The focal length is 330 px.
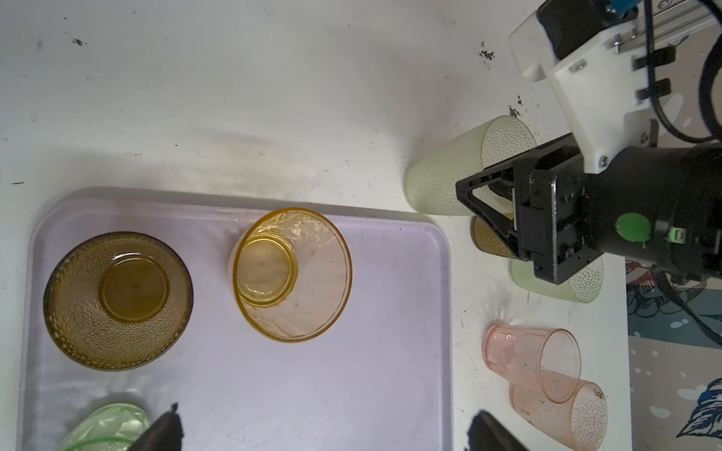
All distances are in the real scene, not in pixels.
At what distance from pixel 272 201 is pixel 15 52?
21.0 centimetres

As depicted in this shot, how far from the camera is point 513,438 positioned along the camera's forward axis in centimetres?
8.4

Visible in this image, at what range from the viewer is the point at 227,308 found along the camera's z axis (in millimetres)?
276

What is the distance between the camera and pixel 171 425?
0.082 metres

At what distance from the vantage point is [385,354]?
357 mm

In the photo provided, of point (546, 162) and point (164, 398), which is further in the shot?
point (164, 398)

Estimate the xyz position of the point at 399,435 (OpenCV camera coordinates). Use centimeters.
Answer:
(4.0, 20.9, 35.8)

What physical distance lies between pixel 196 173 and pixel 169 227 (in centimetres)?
4.9

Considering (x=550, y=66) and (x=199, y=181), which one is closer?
(x=550, y=66)

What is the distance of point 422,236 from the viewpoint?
394 millimetres

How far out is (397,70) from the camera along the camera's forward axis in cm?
39.8

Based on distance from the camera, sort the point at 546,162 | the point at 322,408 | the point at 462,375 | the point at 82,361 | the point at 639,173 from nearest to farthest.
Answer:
the point at 82,361
the point at 639,173
the point at 546,162
the point at 322,408
the point at 462,375

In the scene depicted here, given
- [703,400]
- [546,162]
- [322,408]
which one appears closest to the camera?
[546,162]

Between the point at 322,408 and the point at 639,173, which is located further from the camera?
the point at 322,408

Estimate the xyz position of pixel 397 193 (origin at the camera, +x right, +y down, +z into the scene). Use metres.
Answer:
(0.039, -0.033, 0.385)

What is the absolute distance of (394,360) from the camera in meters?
0.362

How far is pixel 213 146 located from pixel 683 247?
308mm

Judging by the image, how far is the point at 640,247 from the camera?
0.189 metres

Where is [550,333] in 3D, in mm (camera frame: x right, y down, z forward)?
(199, 108, 380)

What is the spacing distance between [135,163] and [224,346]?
158 millimetres

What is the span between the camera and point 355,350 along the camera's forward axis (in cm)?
33.8

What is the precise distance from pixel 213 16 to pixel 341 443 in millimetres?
391

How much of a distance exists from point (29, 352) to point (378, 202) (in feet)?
1.031
